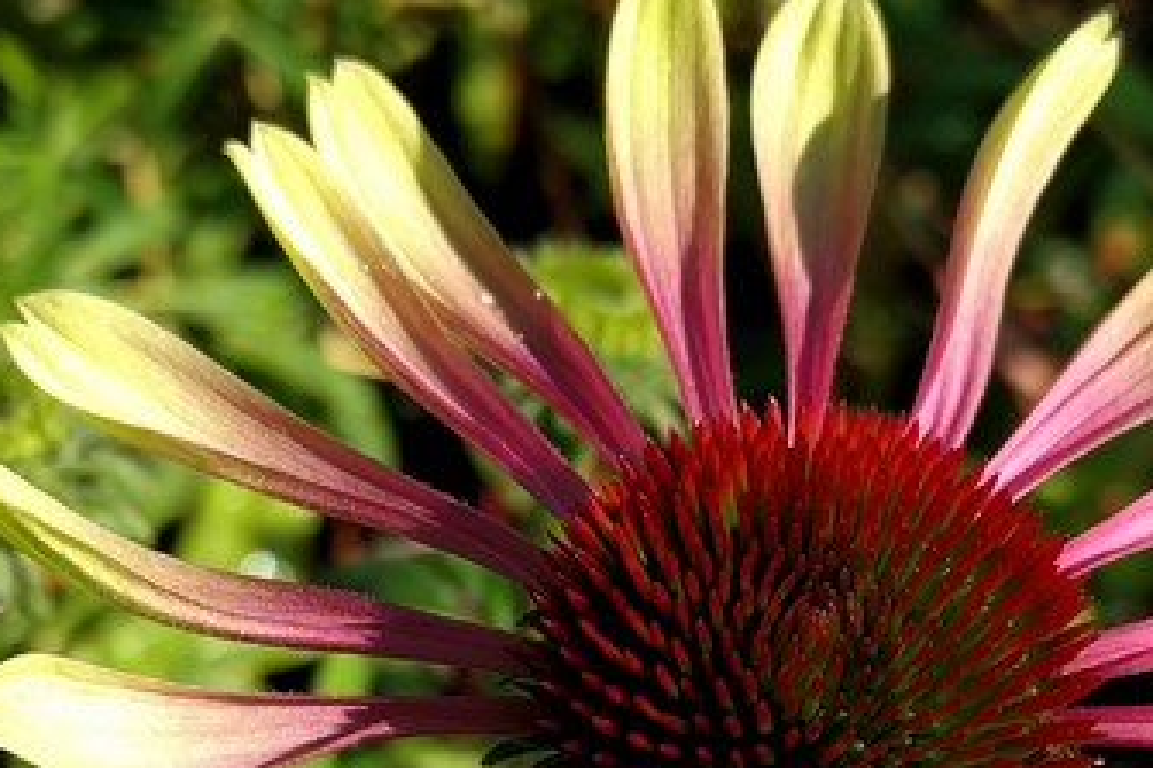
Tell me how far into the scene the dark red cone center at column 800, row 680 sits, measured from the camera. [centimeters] approx. 17.6 centimeters
